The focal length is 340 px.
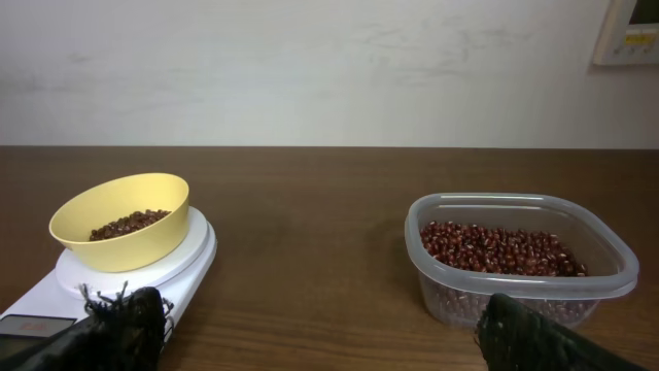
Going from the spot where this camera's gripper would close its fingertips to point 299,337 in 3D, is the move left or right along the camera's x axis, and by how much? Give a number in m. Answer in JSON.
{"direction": "left", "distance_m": 0.023}

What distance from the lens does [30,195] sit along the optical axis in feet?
1.72

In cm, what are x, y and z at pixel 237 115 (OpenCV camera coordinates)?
(-16.8, -13.0, 62.9)

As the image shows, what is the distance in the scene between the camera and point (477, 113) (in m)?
0.58

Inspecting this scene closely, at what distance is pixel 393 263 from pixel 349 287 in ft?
0.19

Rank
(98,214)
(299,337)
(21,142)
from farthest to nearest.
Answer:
(21,142) > (98,214) > (299,337)

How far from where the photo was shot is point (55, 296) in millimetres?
302

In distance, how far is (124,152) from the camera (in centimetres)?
66.0

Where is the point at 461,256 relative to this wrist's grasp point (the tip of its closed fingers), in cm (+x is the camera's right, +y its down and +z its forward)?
(11.7, 2.7, 19.4)

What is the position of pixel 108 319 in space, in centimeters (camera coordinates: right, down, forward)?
(-4.8, 3.0, 7.3)

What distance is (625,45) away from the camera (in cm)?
48.8

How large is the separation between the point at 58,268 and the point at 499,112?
25.36 inches

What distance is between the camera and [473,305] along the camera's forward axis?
25.1 cm

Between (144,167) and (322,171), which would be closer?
(322,171)

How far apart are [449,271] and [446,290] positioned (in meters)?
0.02

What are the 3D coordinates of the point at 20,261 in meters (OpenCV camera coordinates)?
(-0.355, 0.088, 0.384)

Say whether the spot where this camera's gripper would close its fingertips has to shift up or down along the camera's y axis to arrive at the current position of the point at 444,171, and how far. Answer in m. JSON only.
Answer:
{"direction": "up", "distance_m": 0.056}

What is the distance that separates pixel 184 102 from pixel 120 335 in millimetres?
623

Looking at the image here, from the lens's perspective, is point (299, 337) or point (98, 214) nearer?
point (299, 337)

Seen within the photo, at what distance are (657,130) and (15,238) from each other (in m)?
0.97

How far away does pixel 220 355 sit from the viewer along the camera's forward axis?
0.27 m

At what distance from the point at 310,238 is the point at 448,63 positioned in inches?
14.53

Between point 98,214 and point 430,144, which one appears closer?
point 98,214

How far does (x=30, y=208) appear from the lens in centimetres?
48.6

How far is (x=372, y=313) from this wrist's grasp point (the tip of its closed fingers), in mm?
224

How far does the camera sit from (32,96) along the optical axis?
66.0 centimetres

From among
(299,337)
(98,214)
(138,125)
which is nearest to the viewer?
(299,337)
